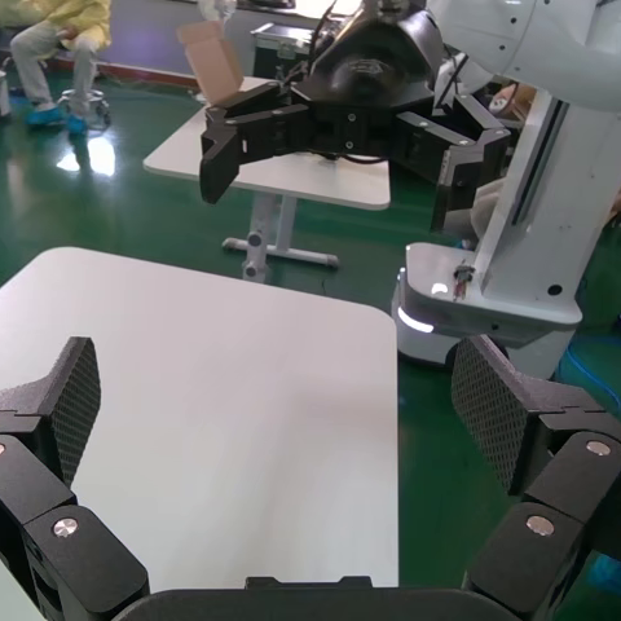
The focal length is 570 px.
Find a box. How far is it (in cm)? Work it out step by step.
Pixel: (208, 51)
Opposite edges: (191, 68), (233, 50)
Apparent size = √((233 - 191)² + (68 - 50)²) = 46 px
Real size ≈ 14.3 cm
Depth = focal length · real size / apparent size = 570 · 14.3 / 46 = 177.2 cm
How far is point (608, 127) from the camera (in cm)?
153.6
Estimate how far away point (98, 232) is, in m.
2.611
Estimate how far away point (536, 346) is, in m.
1.853
